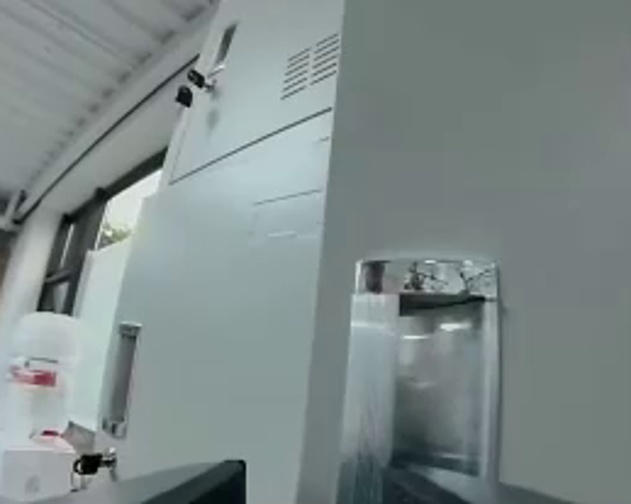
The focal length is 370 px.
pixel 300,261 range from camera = 10.0in.
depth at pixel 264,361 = 9.4in.
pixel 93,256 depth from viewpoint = 105.0in.
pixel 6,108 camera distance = 90.6in.
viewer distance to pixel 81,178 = 111.7in.
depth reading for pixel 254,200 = 12.0in.
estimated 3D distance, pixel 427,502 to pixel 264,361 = 7.1in.
